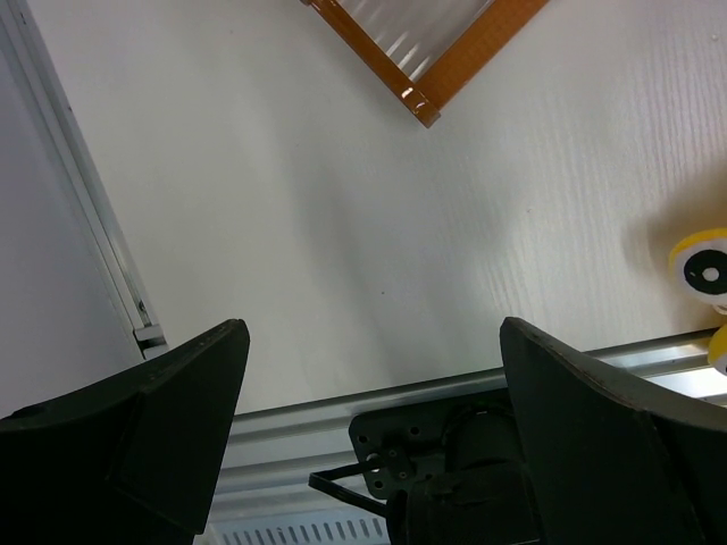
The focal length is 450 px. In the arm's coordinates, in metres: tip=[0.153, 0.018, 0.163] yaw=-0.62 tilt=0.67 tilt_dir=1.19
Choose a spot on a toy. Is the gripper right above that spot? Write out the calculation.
Toy: pixel (698, 260)
Going straight down, the gripper lands at: (418, 250)
Gap right in the picture ≈ 0.151 m
Gap up in the picture ≈ 0.006 m, after correcting for the viewing angle (in raw pixels, the point is below the landing spot)
Picture right, in the arm's axes = (cos(yaw), sin(yaw)) = (cos(-0.62), sin(-0.62)) = (0.814, -0.581)
Picture up, in the arm's axes = (-sin(yaw), cos(yaw)) = (0.581, 0.814)
Move = gap right × picture right + gap up × picture up = 0.151 × (0.814, -0.581) + 0.006 × (0.581, 0.814) = (0.126, -0.083) m
Goal = tip + move = (0.153, 0.018) + (0.126, -0.083) = (0.279, -0.065) m
Distance to move = √(0.126² + (-0.083)²) = 0.151 m
Lined up (within 0.02 m)? 0.151 ≥ 0.02, so no
